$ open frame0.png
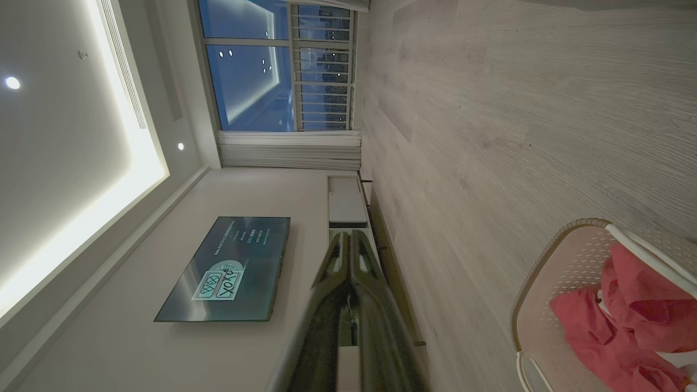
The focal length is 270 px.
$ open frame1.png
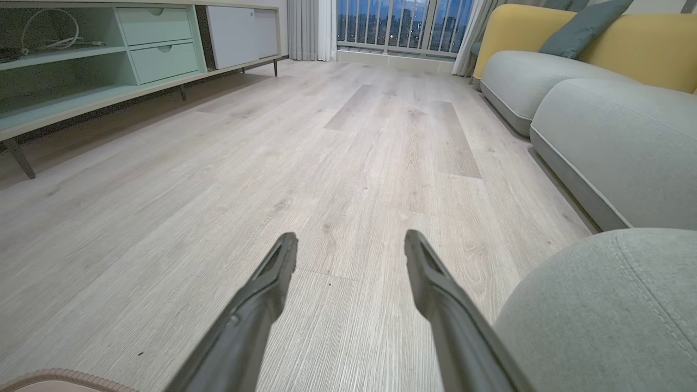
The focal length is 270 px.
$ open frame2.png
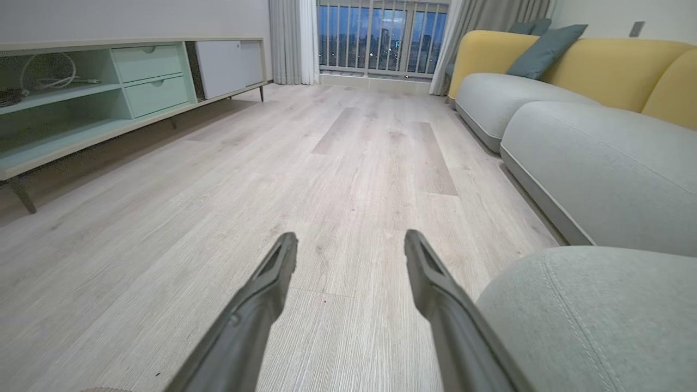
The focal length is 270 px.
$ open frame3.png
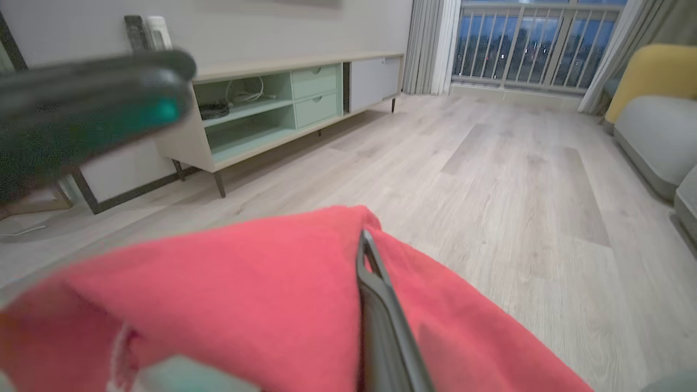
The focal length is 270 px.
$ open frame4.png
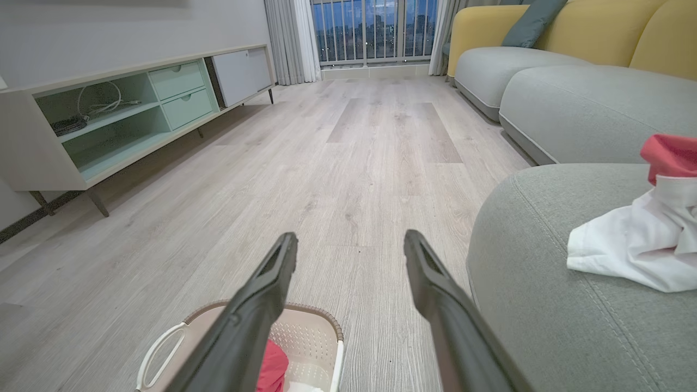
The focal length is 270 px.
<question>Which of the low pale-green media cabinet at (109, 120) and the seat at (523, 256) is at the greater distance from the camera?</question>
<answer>The low pale-green media cabinet</answer>
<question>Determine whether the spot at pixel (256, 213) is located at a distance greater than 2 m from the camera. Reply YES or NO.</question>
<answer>NO</answer>
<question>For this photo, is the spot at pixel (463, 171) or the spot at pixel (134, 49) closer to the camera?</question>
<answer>The spot at pixel (463, 171)</answer>
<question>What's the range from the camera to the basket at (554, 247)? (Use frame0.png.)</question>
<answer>~0.43 m</answer>
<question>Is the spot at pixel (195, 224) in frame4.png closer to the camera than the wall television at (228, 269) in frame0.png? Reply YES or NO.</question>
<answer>YES</answer>
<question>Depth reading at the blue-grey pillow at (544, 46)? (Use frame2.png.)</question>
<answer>~2.09 m</answer>
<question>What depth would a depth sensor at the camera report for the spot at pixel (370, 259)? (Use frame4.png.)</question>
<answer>~0.81 m</answer>
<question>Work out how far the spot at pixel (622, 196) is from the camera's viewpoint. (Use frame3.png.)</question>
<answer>~1.32 m</answer>
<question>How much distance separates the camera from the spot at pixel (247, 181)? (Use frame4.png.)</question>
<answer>~1.33 m</answer>
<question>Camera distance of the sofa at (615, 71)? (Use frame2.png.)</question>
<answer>~1.45 m</answer>
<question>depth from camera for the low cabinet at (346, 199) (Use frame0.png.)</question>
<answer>~2.53 m</answer>
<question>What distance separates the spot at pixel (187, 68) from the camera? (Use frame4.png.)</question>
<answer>~1.54 m</answer>
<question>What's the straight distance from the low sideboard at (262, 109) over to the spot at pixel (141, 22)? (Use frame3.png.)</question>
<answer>~0.57 m</answer>
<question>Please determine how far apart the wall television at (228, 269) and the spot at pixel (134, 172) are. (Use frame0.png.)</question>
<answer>~2.01 m</answer>
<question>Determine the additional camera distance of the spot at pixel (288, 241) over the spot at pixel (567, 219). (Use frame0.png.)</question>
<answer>~2.04 m</answer>
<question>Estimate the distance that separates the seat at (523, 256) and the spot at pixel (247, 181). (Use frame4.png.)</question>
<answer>~1.22 m</answer>
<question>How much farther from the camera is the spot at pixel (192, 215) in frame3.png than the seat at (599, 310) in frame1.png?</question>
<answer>0.96 m</answer>
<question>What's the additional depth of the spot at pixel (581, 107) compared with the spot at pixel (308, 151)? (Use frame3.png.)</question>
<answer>~1.13 m</answer>
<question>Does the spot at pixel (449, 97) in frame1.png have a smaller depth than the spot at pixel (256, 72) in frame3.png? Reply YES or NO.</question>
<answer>NO</answer>
